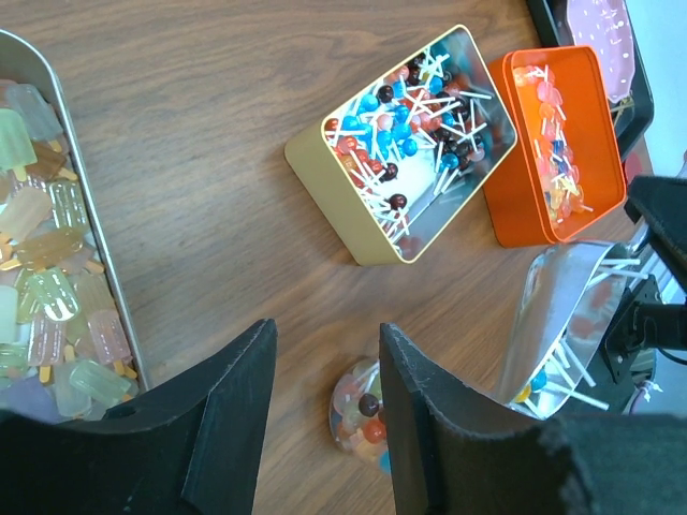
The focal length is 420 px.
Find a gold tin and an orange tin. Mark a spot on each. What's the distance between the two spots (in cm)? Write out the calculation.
Gold tin: pixel (344, 204), depth ≈ 28.8 cm
Orange tin: pixel (505, 209), depth ≈ 41.5 cm
Offset across the image ≈ 15.9 cm
Depth offset = 41.5 - 28.8 = 12.7 cm
Distance = √(offset across the image² + depth offset²) = √(15.9² + 12.7²) = 20.3 cm
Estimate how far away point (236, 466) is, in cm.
9.3
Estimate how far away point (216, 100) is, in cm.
27.1
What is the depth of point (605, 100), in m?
0.475
